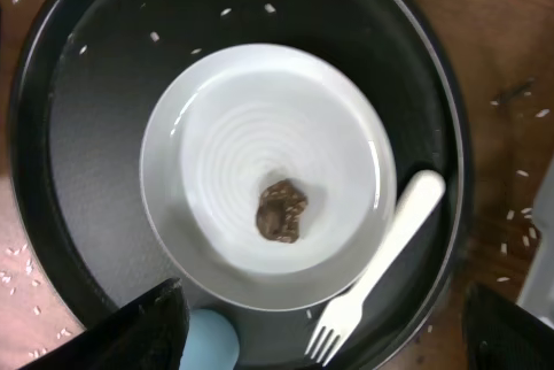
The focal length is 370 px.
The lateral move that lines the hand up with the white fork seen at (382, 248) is 4.2 centimetres right.
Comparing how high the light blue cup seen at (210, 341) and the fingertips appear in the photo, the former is lower.
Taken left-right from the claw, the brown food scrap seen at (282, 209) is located 2.6 centimetres left.
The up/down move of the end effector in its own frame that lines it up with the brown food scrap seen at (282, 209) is 6.5 centimetres down.
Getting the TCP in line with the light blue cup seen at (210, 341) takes 7.9 centimetres left and 15.7 centimetres down.
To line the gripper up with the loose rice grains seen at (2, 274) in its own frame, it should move 30.5 centimetres left and 17.3 centimetres down.
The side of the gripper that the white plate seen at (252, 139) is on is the left.
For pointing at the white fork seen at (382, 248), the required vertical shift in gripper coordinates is down.
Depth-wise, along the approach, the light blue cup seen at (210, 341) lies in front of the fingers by 11.7 centimetres.
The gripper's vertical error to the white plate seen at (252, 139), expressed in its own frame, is 2.7 centimetres down.
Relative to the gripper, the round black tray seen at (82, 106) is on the left.
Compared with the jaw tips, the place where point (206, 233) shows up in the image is higher.
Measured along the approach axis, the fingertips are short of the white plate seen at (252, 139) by 18.4 centimetres.
